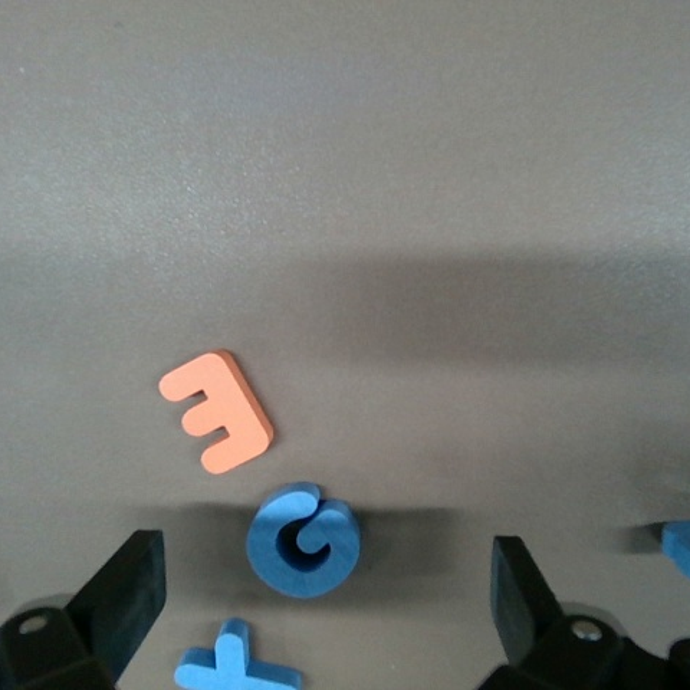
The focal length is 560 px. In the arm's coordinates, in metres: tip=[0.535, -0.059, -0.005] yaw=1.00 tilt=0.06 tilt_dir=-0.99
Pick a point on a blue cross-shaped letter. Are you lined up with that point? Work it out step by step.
Blue cross-shaped letter: at (204, 669)
Spot straight below the gripper: (328, 561)
Gap right in the picture ≈ -0.039 m
Gap up in the picture ≈ -0.034 m
Picture right, in the arm's axes = (cos(yaw), sin(yaw)) = (cos(1.00), sin(1.00)) = (0.540, 0.841)
Picture up, in the arm's axes = (-sin(yaw), cos(yaw)) = (-0.841, 0.540)
Move = gap right × picture right + gap up × picture up = -0.039 × (0.540, 0.841) + (-0.034) × (-0.841, 0.540) = (0.008, -0.051) m
Target = tip + move = (0.535, -0.059) + (0.008, -0.051) = (0.543, -0.110) m
Length of the move = √(0.008² + (-0.051)²) = 0.052 m
Lined up (within 0.02 m)? 0.052 ≥ 0.02, so no
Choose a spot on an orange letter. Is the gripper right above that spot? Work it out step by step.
Orange letter: at (230, 408)
Spot straight below the gripper: (328, 561)
Gap right in the picture ≈ -0.025 m
Gap up in the picture ≈ 0.048 m
Picture right, in the arm's axes = (cos(yaw), sin(yaw)) = (cos(1.00), sin(1.00)) = (0.540, 0.841)
Picture up, in the arm's axes = (-sin(yaw), cos(yaw)) = (-0.841, 0.540)
Move = gap right × picture right + gap up × picture up = -0.025 × (0.540, 0.841) + 0.048 × (-0.841, 0.540) = (-0.054, 0.005) m
Target = tip + move = (0.535, -0.059) + (-0.054, 0.005) = (0.481, -0.054) m
Length of the move = √((-0.054)² + 0.005²) = 0.054 m
Lined up (within 0.02 m)? 0.054 ≥ 0.02, so no
